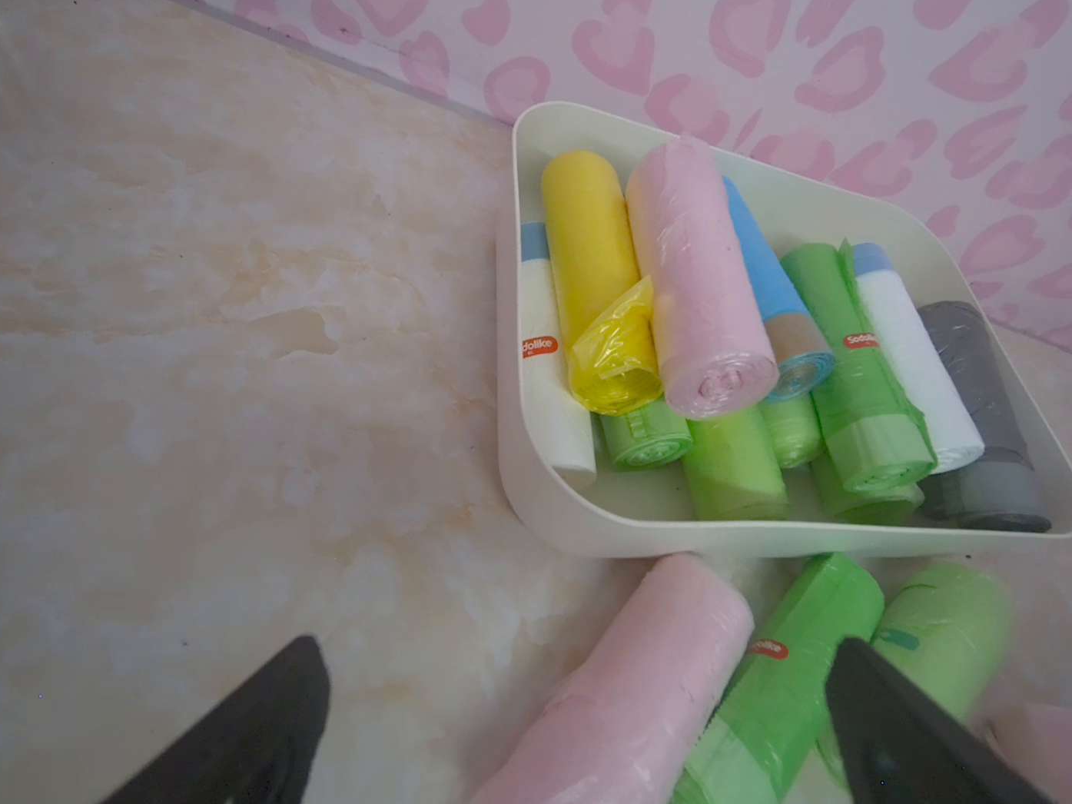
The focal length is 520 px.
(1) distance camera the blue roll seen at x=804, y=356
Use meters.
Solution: That's 0.27 m.
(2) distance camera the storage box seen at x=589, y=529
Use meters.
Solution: That's 0.22 m.
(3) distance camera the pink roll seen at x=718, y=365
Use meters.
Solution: That's 0.21 m.
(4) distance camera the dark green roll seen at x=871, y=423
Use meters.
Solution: That's 0.28 m.
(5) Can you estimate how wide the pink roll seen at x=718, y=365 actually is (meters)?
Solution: I'd estimate 0.04 m.
